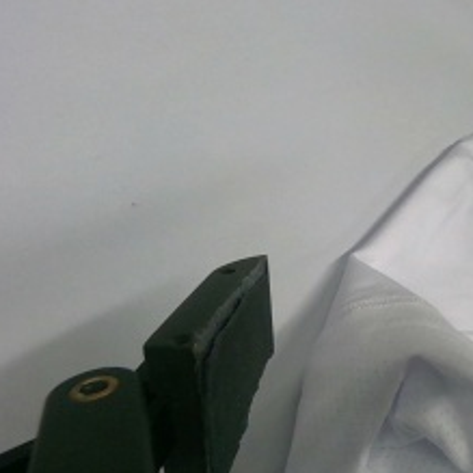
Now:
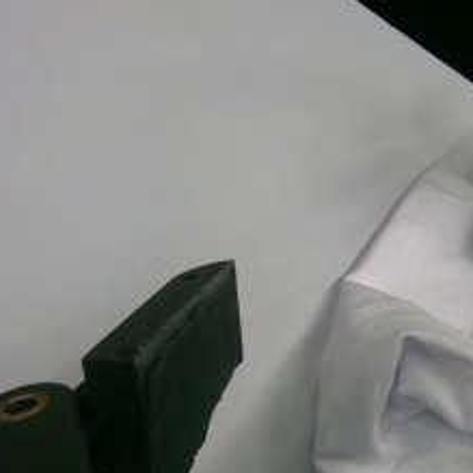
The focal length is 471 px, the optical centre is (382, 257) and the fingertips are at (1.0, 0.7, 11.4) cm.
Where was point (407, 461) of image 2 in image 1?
out of view
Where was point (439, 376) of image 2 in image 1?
[447, 405]
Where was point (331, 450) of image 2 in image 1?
out of view
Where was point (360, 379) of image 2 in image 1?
[352, 396]
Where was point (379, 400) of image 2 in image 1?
[370, 428]
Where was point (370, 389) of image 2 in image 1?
[362, 413]
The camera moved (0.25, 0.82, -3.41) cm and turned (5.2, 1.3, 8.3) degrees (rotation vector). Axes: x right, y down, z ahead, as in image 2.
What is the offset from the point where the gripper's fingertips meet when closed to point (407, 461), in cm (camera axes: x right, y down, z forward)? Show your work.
Same point in image 1: out of view, so can't triangulate
Estimated depth: about 16.1 cm
Right of the camera = (x - centre x) * depth / focal length = (407 - 382) * 16.1 / 471 = 0.9 cm
Down from the camera = (y - centre y) * depth / focal length = (461 - 257) * 16.1 / 471 = 7.0 cm
Offset = (right, down, depth) - fingertips = (0.9, 7.0, 16.1) - (1.0, 0.7, 11.4) = (-0.1, 6.3, 4.7) cm
Between the fingers? no
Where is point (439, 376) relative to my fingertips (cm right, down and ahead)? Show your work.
Same point in image 1: (447, 405)
Lens distortion: small
With the camera's turn undone = (447, 405) rotated by (-5.2, -1.3, -8.3) degrees = (463, 442)
Shift in y = 442 - 376 = 66 px
Pixels from centre = 442 - 257 = 185 px
Depth = (focal length * move down - pixels from centre * move ahead) / shift = (471 * 0.82 - 185 * (-3.41)) / 66 = (386.22 - (-630.85)) / 66 = 1017.07 / 66 = 15.4 cm
Right of the camera = (x - centre x) * depth / focal length = (439 - 382) * 15.4 / 471 = 1.9 cm
Down from the camera = (y - centre y) * depth / focal length = (376 - 257) * 15.4 / 471 = 3.9 cm
Offset = (right, down, depth) - fingertips = (1.9, 3.9, 15.4) - (1.0, 0.7, 11.4) = (0.9, 3.2, 4.0) cm
Between the fingers? no
